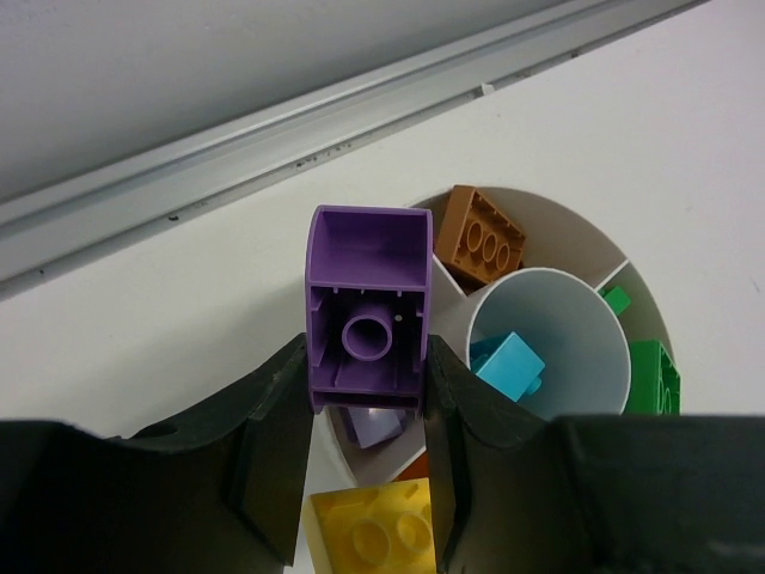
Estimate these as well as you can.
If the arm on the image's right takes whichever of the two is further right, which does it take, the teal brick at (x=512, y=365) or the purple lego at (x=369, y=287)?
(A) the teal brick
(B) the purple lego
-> A
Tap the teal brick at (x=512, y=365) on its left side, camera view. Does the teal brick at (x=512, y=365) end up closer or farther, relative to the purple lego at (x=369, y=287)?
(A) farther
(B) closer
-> A
